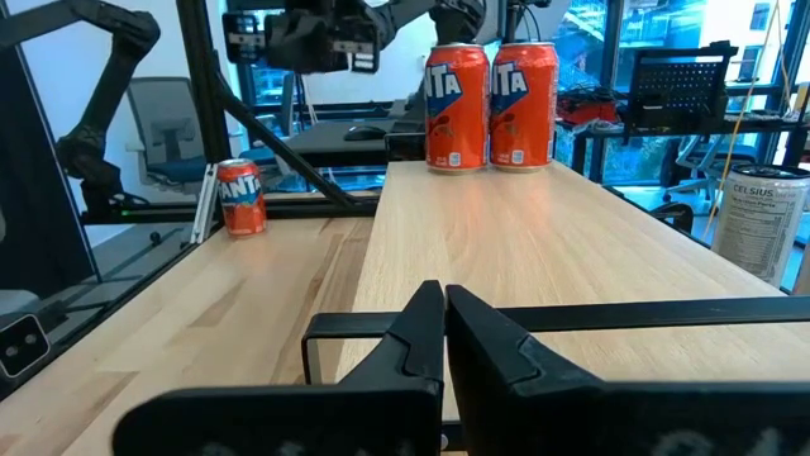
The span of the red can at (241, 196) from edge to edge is 0.066 m.
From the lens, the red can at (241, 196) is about 0.673 m away.
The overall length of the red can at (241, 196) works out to 0.128 m.
